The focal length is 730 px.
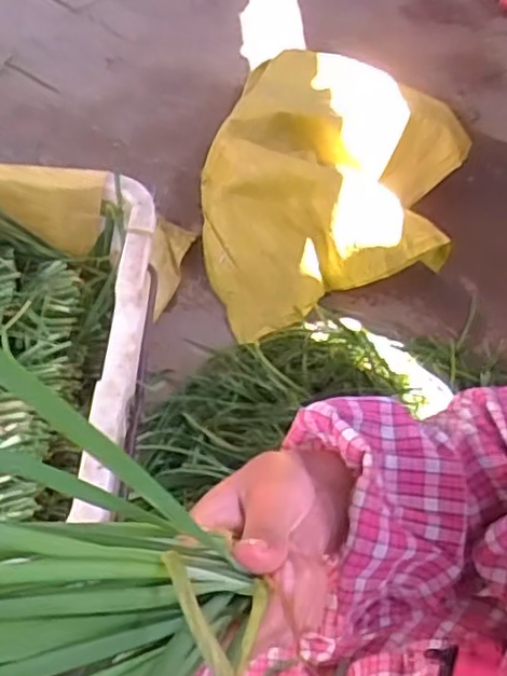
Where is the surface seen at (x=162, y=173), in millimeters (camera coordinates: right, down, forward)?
(-175, -314, 1400)

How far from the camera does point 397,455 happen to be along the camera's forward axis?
35.9 centimetres

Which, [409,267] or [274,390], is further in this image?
[409,267]

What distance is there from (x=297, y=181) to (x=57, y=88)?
65.8 cm

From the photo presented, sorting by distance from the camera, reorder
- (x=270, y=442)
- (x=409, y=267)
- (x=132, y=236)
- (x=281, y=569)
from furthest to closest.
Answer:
(x=409, y=267) → (x=270, y=442) → (x=132, y=236) → (x=281, y=569)

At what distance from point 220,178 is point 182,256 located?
5.61 inches

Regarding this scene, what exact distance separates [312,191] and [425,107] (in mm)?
309

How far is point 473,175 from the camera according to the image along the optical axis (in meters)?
1.42

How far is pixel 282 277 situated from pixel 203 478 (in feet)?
1.31

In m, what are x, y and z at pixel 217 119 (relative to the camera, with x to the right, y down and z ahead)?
(-0.075, -0.444, 1.503)

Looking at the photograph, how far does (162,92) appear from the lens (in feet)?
5.06

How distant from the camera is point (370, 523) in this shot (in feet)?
1.05

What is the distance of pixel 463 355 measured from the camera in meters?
1.11

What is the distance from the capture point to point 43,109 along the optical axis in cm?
148.5

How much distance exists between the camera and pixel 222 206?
1202 mm

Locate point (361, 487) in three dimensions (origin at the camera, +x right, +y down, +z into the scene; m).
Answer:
(0.047, 0.066, 0.320)

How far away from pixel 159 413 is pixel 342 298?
37.2cm

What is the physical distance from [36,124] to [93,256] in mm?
739

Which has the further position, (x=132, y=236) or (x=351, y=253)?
(x=351, y=253)

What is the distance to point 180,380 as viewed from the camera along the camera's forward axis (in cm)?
106.4

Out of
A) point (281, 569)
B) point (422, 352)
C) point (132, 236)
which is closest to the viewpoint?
point (281, 569)

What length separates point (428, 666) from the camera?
391 millimetres

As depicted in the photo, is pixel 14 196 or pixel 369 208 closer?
pixel 14 196
